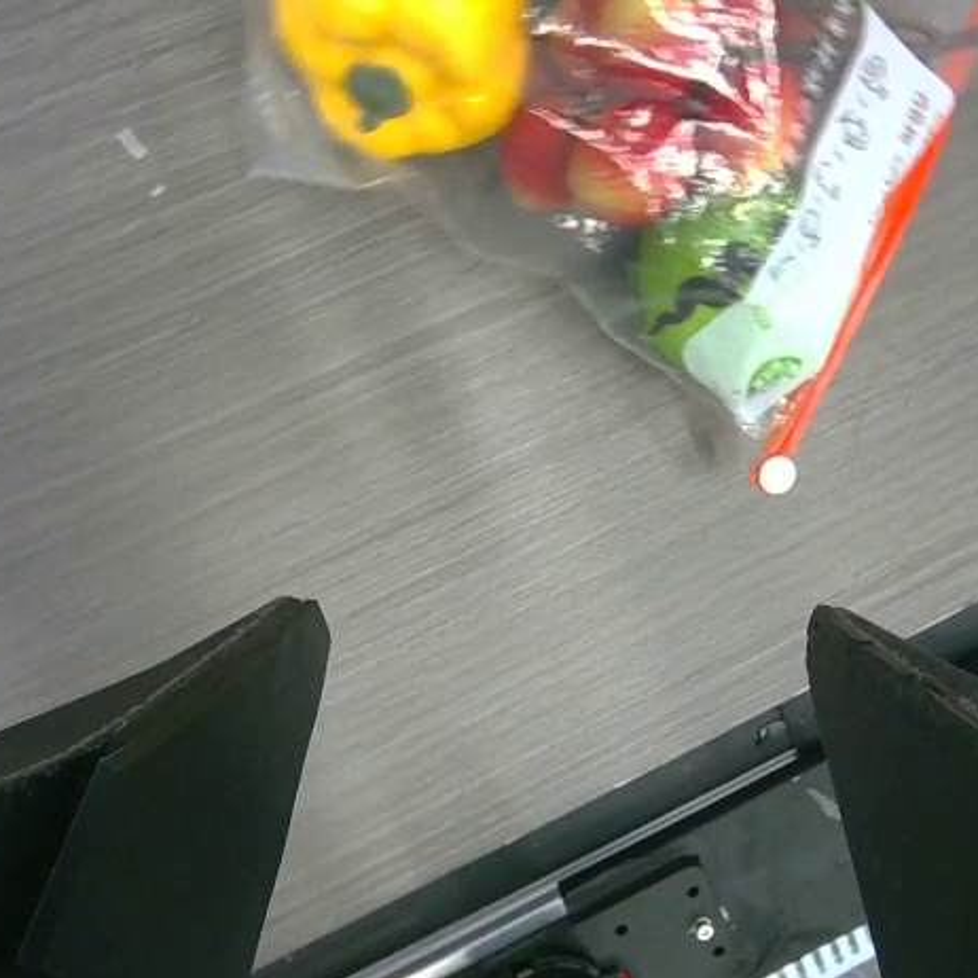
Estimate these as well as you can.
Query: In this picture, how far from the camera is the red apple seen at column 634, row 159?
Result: 26 cm.
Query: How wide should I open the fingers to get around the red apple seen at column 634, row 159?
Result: 4 cm.
